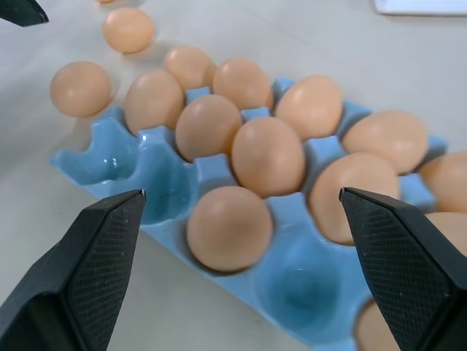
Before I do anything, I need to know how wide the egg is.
3.7 centimetres
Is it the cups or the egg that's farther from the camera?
the cups
